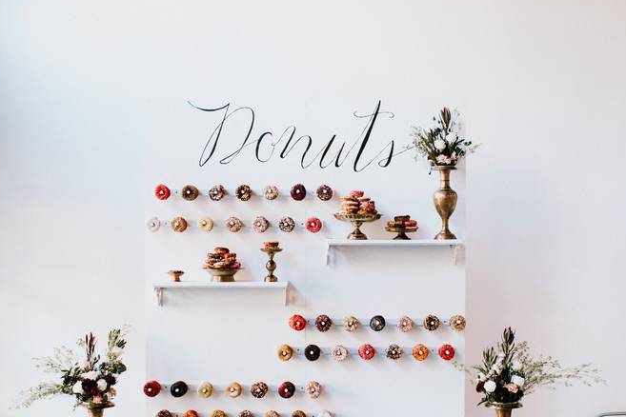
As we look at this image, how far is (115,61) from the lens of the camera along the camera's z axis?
4437 mm

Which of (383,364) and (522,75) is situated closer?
(383,364)

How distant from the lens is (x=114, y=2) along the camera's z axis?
4464 mm

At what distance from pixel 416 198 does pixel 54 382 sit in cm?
258

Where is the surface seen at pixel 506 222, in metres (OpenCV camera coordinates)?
(1.27, 0.09, 4.38)

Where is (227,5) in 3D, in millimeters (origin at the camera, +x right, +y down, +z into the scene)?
(-561, -1330, 4455)

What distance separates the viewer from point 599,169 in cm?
443

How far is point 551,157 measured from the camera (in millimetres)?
4417

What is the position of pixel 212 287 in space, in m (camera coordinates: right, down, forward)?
(-0.55, 0.44, 3.67)

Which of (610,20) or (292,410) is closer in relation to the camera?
(292,410)

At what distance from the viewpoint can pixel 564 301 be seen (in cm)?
437

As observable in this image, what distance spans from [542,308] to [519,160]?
99cm

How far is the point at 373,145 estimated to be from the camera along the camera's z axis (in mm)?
3785

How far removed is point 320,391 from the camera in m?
3.68

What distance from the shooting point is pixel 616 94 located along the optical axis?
4.46 meters

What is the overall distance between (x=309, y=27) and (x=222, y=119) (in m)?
1.06

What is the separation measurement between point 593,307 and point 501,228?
31.3 inches

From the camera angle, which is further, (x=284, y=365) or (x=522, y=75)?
(x=522, y=75)

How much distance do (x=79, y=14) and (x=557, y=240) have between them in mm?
3470

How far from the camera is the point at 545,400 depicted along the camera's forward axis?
433 cm

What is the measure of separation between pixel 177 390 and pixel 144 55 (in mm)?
2182
